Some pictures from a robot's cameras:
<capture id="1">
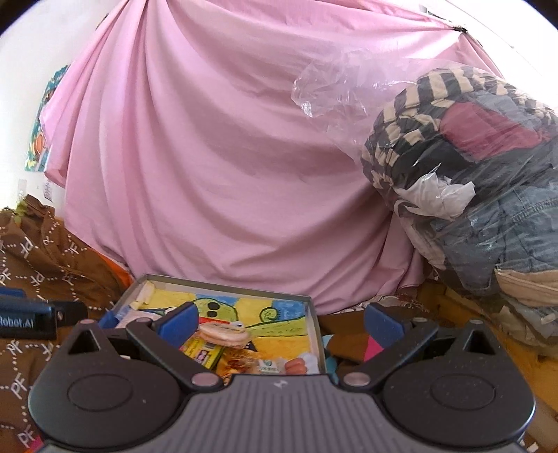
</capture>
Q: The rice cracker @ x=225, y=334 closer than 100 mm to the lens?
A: no
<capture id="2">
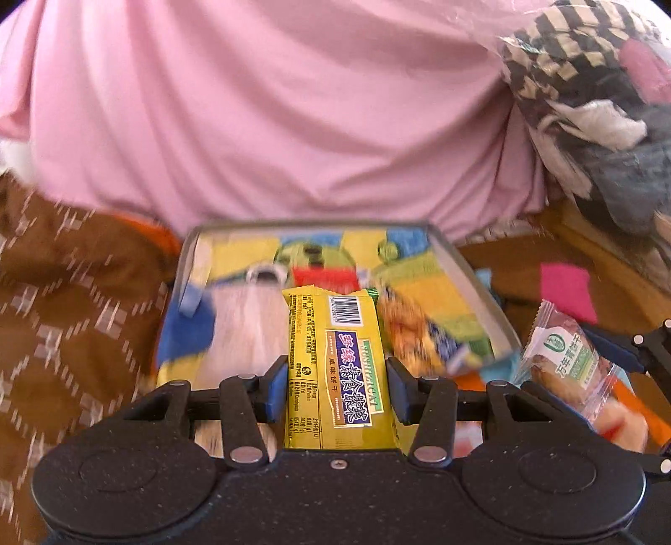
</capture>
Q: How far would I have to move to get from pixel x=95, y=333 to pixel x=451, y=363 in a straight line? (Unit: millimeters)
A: Roughly 336 mm.
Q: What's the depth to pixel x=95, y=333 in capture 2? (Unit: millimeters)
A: Around 212 mm.
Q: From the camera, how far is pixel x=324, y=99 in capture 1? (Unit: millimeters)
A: Approximately 424 mm.
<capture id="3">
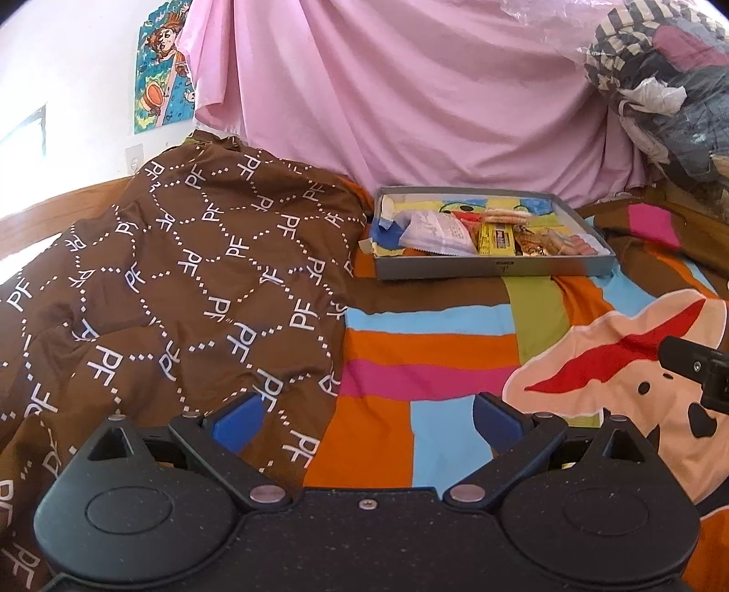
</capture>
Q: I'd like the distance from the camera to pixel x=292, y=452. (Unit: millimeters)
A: Roughly 228 mm.
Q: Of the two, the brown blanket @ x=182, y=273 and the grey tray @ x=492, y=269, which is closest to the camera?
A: The nearer one is the brown blanket.
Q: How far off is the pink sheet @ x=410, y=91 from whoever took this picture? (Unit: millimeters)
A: The depth is 543 mm.
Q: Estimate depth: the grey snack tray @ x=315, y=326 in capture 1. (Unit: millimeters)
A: I'd estimate 431 mm.
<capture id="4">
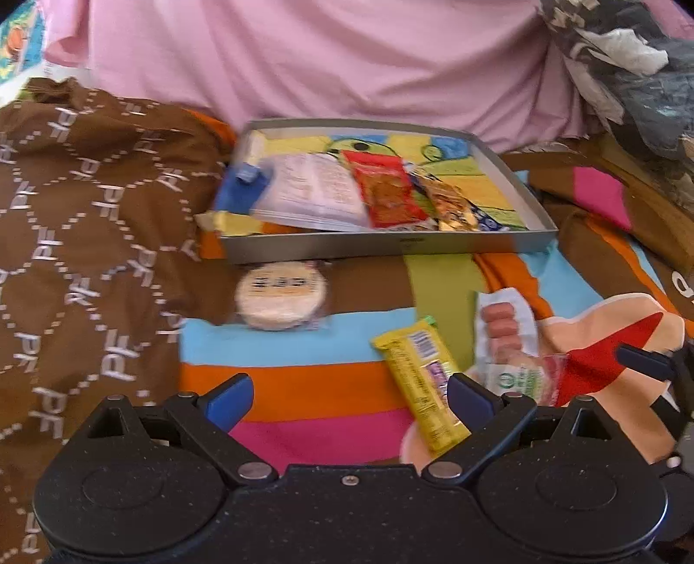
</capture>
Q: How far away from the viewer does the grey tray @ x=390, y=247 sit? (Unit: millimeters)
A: 289 mm from the camera.
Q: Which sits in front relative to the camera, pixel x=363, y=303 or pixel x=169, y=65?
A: It looks like pixel x=363, y=303 is nearer.
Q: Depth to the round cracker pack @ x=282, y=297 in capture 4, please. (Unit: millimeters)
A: Close to 254 mm.
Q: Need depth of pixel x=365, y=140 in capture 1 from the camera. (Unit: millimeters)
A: 384 mm from the camera.
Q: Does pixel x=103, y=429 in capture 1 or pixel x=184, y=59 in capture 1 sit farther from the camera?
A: That would be pixel x=184, y=59 in capture 1.
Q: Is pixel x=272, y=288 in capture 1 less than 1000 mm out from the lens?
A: yes
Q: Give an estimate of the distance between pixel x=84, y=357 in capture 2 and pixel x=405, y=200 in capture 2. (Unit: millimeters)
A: Around 452 mm.
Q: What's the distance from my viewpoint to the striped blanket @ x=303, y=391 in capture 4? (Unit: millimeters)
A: It's roughly 227 mm from the lens.
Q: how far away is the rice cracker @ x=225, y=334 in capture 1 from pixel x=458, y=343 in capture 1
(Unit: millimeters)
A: 323 mm
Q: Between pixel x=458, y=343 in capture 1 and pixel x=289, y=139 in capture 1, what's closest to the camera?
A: Pixel x=458, y=343 in capture 1.
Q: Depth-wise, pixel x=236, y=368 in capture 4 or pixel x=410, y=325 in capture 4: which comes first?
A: Closer: pixel x=236, y=368 in capture 4
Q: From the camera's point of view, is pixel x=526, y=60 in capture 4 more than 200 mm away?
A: yes
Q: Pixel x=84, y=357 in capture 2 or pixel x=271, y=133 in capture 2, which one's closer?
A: Pixel x=84, y=357 in capture 2 sits closer.
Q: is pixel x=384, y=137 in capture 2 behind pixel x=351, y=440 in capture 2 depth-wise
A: yes
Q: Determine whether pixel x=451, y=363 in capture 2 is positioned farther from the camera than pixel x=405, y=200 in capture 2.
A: no
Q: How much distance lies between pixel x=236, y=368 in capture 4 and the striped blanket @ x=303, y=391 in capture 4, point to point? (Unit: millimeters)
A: Around 52 mm, point to point.
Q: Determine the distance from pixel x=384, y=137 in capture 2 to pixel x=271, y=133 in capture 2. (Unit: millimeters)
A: It's about 154 mm.
